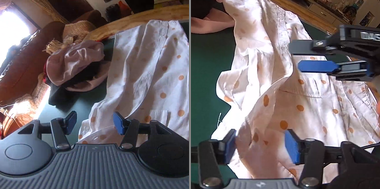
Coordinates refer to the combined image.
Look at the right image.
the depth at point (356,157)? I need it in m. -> About 0.088 meters from the camera.
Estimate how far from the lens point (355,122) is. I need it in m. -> Point (355,122) sits about 0.341 meters away.
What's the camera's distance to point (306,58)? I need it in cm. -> Maybe 38.7 centimeters.
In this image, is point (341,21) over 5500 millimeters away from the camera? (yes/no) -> no
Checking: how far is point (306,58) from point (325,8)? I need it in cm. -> My estimate is 217.1 centimeters.
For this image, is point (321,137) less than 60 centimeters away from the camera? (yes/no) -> yes
